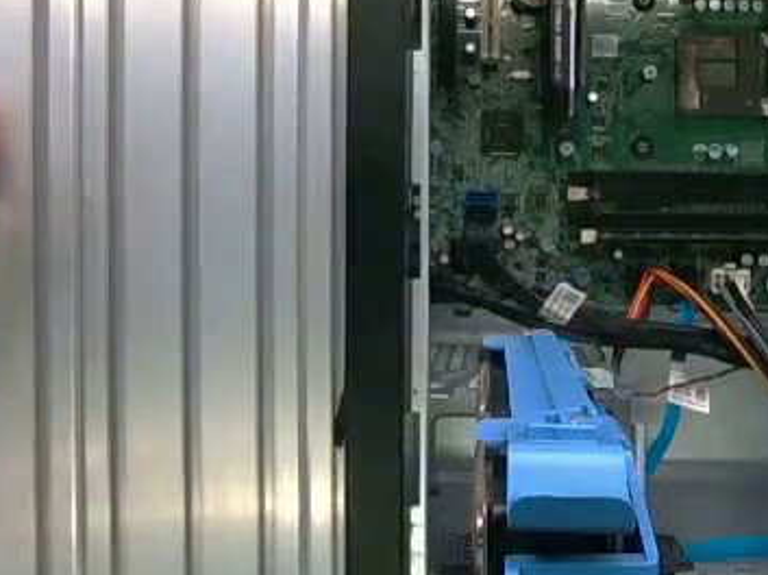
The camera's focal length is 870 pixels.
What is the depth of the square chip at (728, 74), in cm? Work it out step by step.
Physical size ≈ 4.3 cm
Opposite edges: (679, 74), (764, 74)
Apparent size = 764 - 679 = 85 px
Depth = focal length * physical size / apparent size = 870 * 4.3 / 85 = 44.0 cm
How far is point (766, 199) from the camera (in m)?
0.434
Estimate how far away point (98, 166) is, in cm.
45.6
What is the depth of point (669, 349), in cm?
38.8
